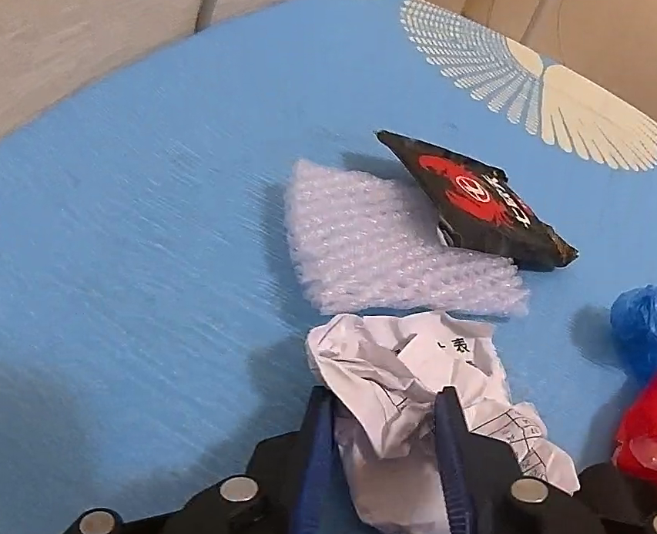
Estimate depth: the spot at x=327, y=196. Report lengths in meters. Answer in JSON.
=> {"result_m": 0.17}
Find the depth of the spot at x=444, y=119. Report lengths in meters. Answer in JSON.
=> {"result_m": 0.26}
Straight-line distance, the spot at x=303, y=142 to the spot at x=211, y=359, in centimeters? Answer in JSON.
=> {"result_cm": 11}
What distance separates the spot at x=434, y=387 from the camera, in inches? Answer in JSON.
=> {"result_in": 5}
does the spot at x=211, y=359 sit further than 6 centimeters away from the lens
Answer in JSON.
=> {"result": true}
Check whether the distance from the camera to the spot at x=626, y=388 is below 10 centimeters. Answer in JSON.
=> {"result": false}
